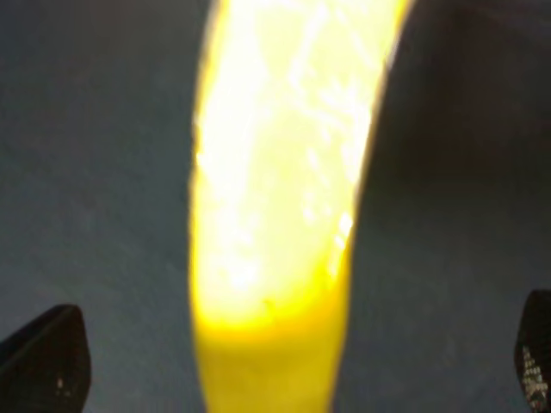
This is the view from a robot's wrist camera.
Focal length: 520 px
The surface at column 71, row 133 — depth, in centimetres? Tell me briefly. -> Along the camera's viewing axis, the surface at column 71, row 133 is 31.0 cm out.
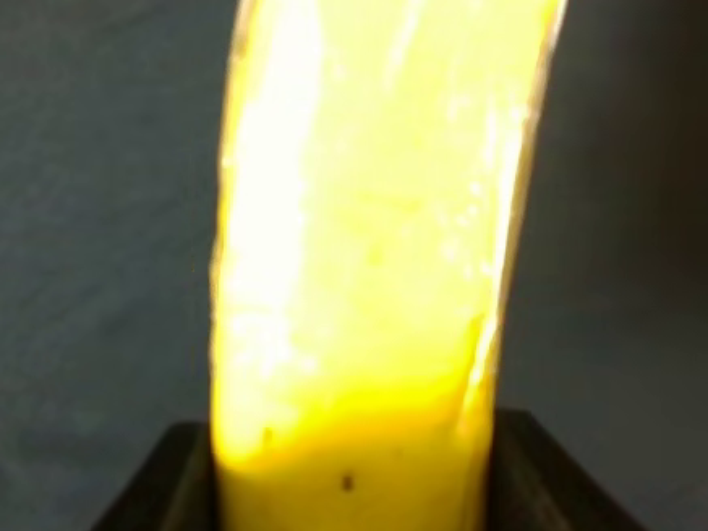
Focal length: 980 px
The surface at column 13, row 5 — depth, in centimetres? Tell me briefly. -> Along the camera's viewing axis, the surface at column 13, row 5 is 28.3 cm out.
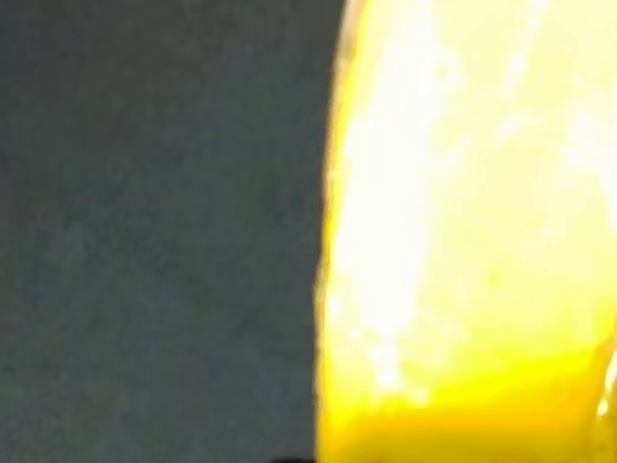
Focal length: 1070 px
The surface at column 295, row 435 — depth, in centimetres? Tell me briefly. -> Along the camera's viewing axis, the surface at column 295, row 435 is 30.3 cm out.
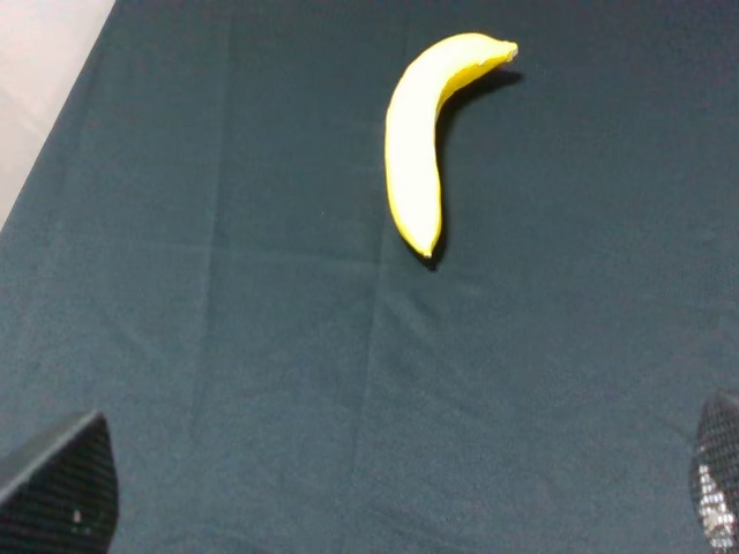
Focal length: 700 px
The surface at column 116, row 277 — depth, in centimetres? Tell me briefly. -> Along the camera's viewing axis, the surface at column 116, row 277 is 41.7 cm out.
